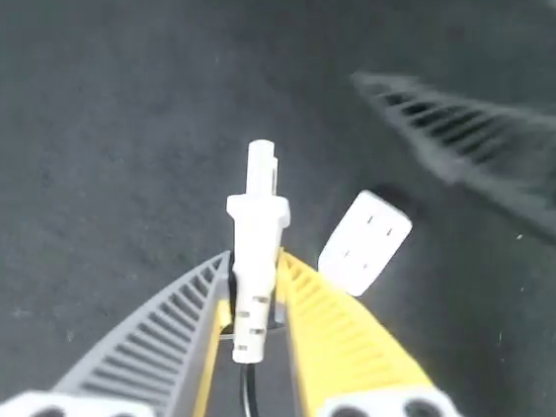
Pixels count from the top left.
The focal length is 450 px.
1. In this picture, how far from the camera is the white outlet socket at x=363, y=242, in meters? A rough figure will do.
It's 0.24 meters away.
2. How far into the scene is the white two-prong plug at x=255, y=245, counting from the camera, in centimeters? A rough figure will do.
Maybe 12 centimeters.
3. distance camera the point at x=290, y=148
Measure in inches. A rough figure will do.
Roughly 10 inches.
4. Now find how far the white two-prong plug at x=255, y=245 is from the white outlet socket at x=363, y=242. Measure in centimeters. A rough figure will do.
My estimate is 13 centimeters.
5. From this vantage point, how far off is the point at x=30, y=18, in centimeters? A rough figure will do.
Maybe 25 centimeters.
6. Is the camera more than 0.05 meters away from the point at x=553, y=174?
Yes
